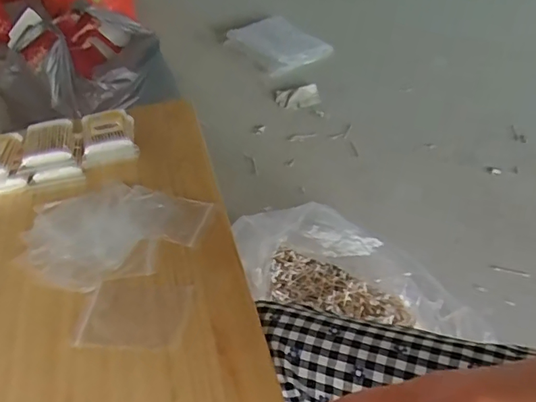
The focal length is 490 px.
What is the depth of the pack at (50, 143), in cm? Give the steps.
Endpoints: (24, 143), (73, 143)
Real size: about 6.4 cm
Size in pixels = 73 - 24 = 49 px
Depth = focal length * real size / size in pixels = 490 * 6.4 / 49 = 64.0 cm
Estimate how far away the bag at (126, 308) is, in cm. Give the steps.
Endpoints: (83, 312), (187, 315)
Real size: about 9.7 cm
Size in pixels = sqrt((187 - 83)^2 + (315 - 312)^2) = 104 px
Depth = focal length * real size / size in pixels = 490 * 9.7 / 104 = 45.7 cm
